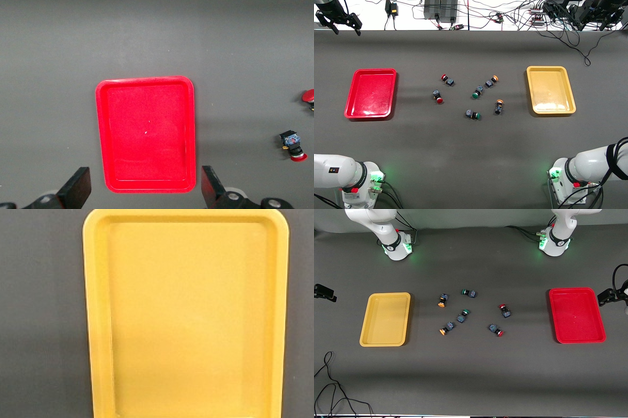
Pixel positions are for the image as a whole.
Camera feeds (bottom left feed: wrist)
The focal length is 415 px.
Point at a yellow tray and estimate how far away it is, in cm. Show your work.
Position in the image: (184, 321)
Endpoints: (88, 323), (285, 323)
Span in the image = 285 - 88 = 197 px
Actual span ~ 26.5 cm
Depth = focal length * actual span / span in the image = 415 * 26.5 / 197 = 55.8 cm
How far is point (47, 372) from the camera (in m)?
0.605
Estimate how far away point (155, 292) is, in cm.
57.5
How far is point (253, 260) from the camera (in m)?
0.563
